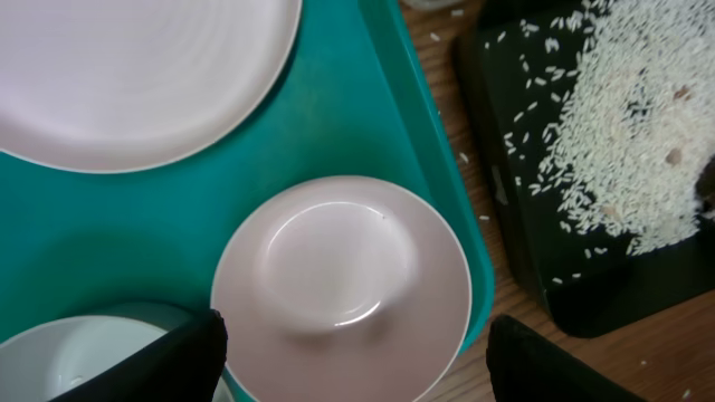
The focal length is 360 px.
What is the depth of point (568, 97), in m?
0.22
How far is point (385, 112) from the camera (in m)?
0.21
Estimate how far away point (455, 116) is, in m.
0.21
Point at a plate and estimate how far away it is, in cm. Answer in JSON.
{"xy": [123, 67], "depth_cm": 18.5}
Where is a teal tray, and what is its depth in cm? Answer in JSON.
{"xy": [112, 233], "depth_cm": 19.4}
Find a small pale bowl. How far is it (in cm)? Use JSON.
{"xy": [340, 278], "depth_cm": 21.1}
